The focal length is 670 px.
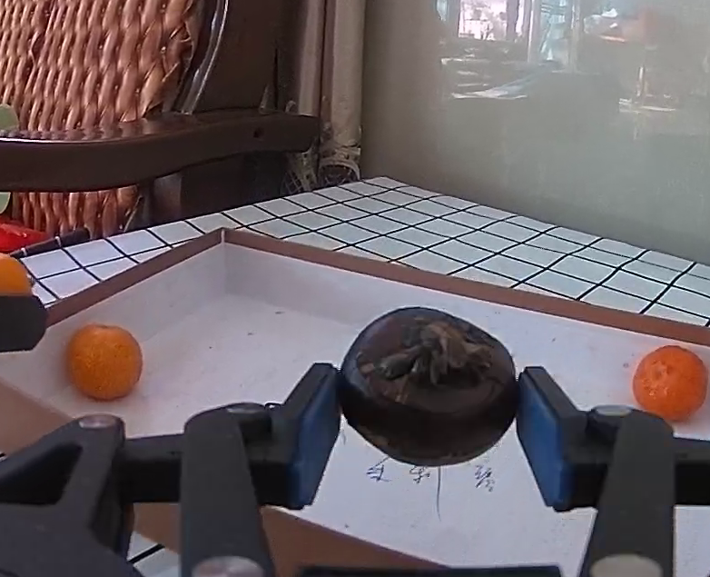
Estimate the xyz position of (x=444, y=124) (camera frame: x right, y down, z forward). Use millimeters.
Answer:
(100, -185, 748)

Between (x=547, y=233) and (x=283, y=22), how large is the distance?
415 mm

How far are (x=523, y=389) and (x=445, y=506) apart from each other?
0.151 metres

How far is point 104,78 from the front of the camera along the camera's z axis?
2.648 ft

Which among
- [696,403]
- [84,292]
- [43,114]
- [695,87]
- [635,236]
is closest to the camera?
[696,403]

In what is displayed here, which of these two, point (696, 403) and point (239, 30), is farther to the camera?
point (239, 30)

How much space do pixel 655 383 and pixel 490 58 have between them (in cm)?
47.5

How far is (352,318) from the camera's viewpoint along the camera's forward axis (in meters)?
0.414

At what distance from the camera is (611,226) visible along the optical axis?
0.634 metres

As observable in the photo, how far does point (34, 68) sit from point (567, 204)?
2.896 feet

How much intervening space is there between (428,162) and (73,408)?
55.6 cm

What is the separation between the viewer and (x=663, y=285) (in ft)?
1.627

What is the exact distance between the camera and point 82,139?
578 millimetres

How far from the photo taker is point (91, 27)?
855 mm

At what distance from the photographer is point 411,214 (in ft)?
2.115

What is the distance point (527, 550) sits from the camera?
241 millimetres

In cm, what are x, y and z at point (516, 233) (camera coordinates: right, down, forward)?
(14.7, -4.9, 60.6)

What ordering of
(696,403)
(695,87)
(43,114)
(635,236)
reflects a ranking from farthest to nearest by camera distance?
(43,114), (635,236), (695,87), (696,403)

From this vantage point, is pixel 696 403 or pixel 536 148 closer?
pixel 696 403

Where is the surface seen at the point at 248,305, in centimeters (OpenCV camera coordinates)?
(-6.9, 1.2, 43.4)

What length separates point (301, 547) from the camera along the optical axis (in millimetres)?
197

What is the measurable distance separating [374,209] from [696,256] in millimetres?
314
